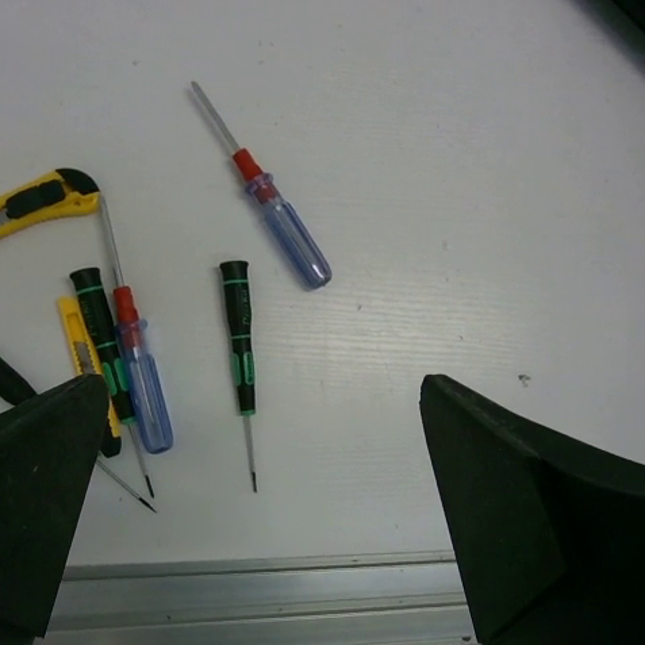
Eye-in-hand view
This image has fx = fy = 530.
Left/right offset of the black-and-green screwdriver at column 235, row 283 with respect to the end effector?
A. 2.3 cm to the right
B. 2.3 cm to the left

B

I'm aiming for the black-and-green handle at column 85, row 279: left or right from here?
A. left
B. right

A

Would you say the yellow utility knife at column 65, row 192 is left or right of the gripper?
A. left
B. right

A

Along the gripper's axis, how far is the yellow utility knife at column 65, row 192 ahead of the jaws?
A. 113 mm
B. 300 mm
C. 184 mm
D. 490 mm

C

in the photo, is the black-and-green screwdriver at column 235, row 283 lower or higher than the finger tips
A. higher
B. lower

A

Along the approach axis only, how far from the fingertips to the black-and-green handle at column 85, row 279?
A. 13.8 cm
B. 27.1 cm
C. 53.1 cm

A

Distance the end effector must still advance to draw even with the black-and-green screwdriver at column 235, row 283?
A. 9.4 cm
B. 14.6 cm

B

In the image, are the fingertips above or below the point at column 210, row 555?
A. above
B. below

A

